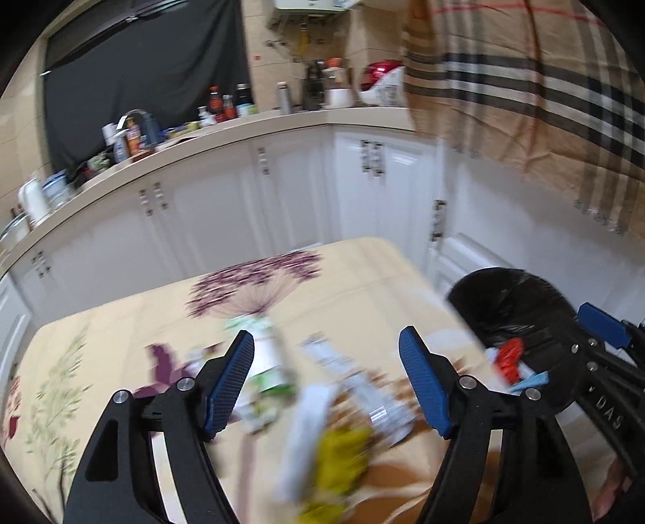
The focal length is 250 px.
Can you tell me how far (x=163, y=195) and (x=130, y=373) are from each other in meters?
0.849

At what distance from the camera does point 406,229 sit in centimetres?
74.9

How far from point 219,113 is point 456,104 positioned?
1.359 meters

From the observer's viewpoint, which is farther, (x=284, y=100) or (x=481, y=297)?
(x=284, y=100)

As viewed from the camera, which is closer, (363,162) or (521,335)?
(521,335)

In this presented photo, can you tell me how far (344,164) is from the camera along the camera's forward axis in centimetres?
96.8

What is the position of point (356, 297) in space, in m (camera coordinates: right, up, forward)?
(0.031, -0.027, 0.250)

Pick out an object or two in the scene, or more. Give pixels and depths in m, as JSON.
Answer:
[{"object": "desk", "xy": [363, 266], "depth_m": 0.288}, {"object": "yellow wrapper", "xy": [343, 456], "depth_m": 0.110}]

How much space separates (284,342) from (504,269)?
1.271ft

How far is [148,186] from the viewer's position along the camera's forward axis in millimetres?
742

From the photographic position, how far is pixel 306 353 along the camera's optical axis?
0.203 meters

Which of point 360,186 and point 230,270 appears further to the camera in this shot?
point 360,186

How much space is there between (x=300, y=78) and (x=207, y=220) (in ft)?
3.392

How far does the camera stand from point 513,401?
0.061 metres

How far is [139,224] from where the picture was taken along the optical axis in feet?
2.607

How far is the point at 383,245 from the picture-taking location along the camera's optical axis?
319mm

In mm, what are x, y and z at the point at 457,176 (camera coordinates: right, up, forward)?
(304, 217, 485)

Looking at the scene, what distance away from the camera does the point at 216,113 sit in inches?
45.34
